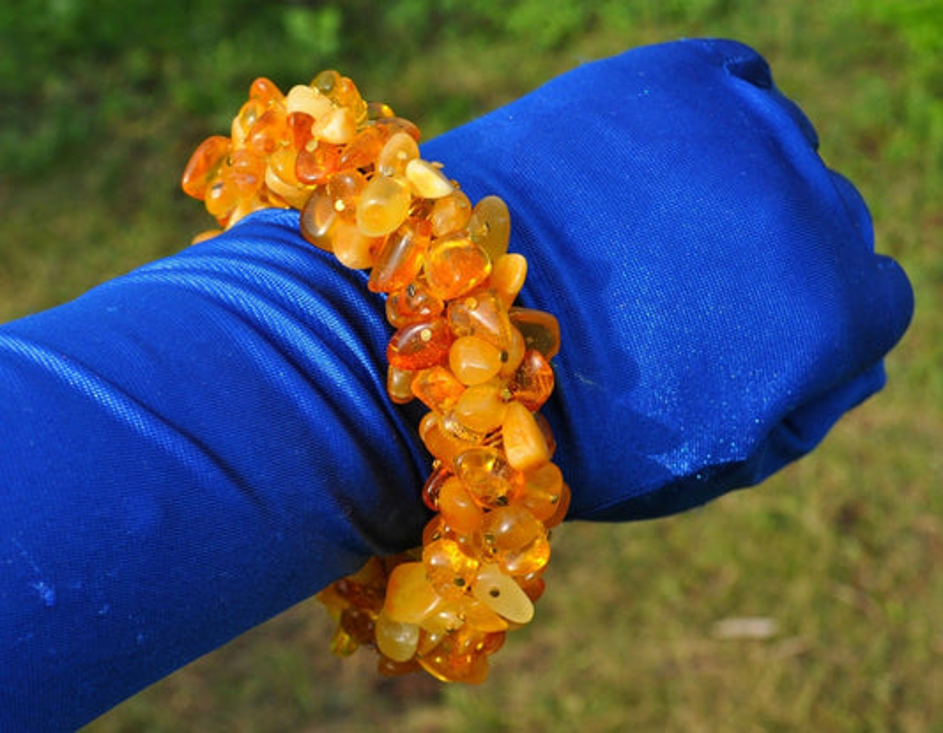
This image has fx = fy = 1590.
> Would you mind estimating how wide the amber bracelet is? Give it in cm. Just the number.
2.5
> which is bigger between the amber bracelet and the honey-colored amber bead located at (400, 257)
amber bracelet
